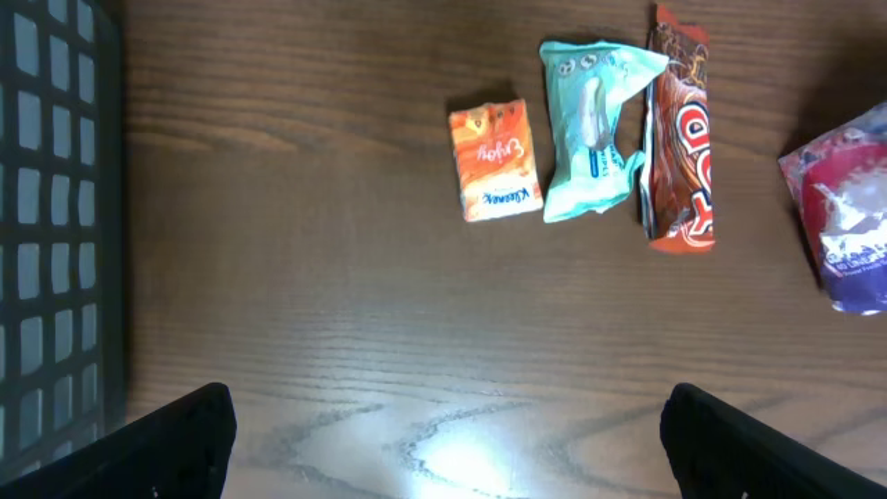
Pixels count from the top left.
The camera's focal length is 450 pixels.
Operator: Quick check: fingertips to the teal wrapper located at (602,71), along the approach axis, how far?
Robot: Approximately 0.235 m.
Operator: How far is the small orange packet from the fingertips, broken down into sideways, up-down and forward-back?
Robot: 0.027 m to the right, 0.015 m up and 0.230 m forward.
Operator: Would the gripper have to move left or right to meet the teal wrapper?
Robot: Right.
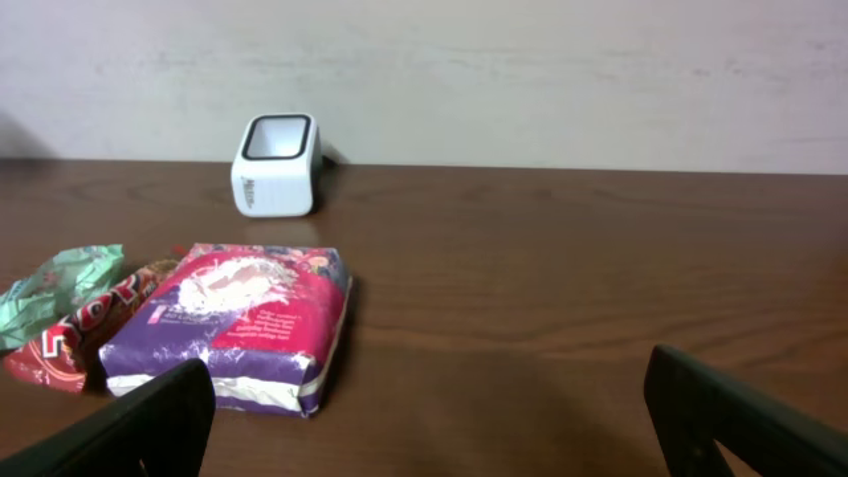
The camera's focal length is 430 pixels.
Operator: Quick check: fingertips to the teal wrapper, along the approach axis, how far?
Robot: Approximately 0.230 m.
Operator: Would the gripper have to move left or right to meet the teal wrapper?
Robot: Left.
